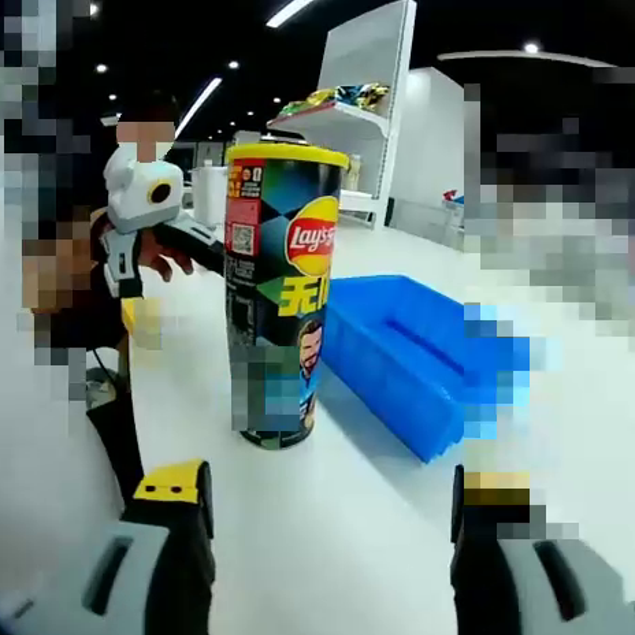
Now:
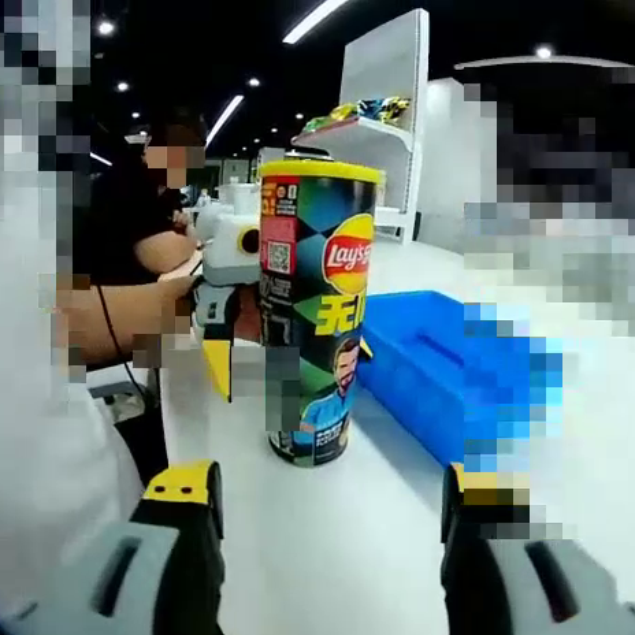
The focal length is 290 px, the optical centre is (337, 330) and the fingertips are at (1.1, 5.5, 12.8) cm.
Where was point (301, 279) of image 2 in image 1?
[264, 261]
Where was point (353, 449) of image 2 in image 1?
[320, 432]
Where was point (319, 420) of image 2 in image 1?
[284, 402]
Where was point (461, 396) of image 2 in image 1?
[430, 381]
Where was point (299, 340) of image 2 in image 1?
[262, 321]
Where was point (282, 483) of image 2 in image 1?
[250, 467]
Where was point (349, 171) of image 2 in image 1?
[316, 154]
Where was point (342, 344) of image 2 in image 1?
[306, 325]
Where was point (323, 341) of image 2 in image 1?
[286, 322]
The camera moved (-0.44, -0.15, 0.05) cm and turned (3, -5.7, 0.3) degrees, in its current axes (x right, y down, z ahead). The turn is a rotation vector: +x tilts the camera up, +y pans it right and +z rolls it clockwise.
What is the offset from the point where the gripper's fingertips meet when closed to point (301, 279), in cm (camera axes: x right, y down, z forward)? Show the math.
In image 1: (264, 261)
Lens distortion: small
Without the rotation = (264, 261) rotated by (-3, 5.7, -0.3) degrees = (294, 278)
Parallax in x = 294 - 301 = -7 px, too small to triangulate
Depth by eye ≈ 14.0 cm
Right of the camera = (x - centre x) · depth / focal length = (301 - 337) · 14.0 / 290 = -1.7 cm
Down from the camera = (y - centre y) · depth / focal length = (279 - 330) · 14.0 / 290 = -2.5 cm
From the fingertips = (right, down, depth) - fingertips = (-1.7, -2.5, 14.0) - (1.1, 5.5, 12.8) = (-2.8, -8.0, 1.2) cm
Between the fingers? no
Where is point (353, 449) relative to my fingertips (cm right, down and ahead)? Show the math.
In image 1: (320, 432)
Lens distortion: small
Without the rotation = (320, 432) rotated by (-3, 5.7, -0.3) degrees = (349, 449)
Parallax in x = 349 - 353 = -4 px, too small to triangulate
Depth by eye ≈ 22.8 cm
Right of the camera ≈ 1.4 cm
Down from the camera ≈ 10.0 cm
From the fingertips = (right, down, depth) - fingertips = (1.4, 10.0, 22.8) - (1.1, 5.5, 12.8) = (0.3, 4.5, 10.0) cm
Between the fingers? no
